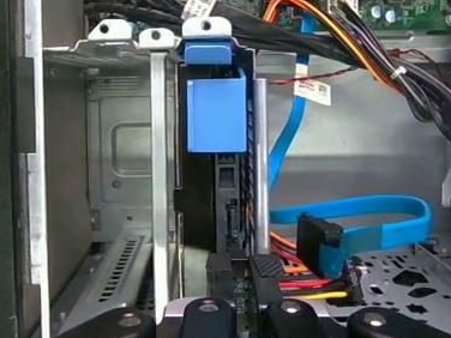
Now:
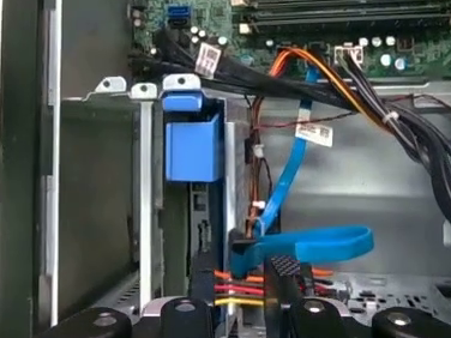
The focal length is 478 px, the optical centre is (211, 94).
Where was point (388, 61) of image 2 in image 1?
[378, 13]
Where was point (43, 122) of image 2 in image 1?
[19, 81]
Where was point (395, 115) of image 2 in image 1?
[403, 71]
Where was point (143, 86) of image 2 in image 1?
[154, 33]
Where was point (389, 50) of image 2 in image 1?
[378, 2]
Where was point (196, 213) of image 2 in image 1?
[222, 191]
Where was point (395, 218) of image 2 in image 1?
[375, 178]
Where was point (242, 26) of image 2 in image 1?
out of view
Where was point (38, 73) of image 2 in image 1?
[12, 12]
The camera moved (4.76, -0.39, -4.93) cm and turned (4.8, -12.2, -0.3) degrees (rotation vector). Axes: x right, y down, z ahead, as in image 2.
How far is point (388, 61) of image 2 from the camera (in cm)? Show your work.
Match in image 1: (378, 13)
Lens distortion: small
Corrected for the turn = (378, 13) rotated by (-4.8, 12.2, 0.3) degrees = (501, 49)
Shift in x = 501 - 388 = 113 px
Pixels from centre = 501 - 211 = 290 px
Depth = (focal length × move right - pixels from centre × move ahead) / shift = (478 × 4.76 - 290 × (-4.93)) / 113 = (2275.28 - (-1429.7)) / 113 = 3704.98 / 113 = 32.8 cm
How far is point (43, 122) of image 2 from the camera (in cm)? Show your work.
Match in image 1: (19, 81)
Lens distortion: small
Corrected for the turn = (19, 81) rotated by (-4.8, 12.2, 0.3) degrees = (129, 120)
Shift in x = 129 - 43 = 86 px
Pixels from centre = 129 - 211 = -82 px
Depth = (focal length × move right - pixels from centre × move ahead) / shift = (478 × 4.76 - (-82) × (-4.93)) / 86 = (2275.28 - 404.26) / 86 = 1871.02 / 86 = 21.8 cm
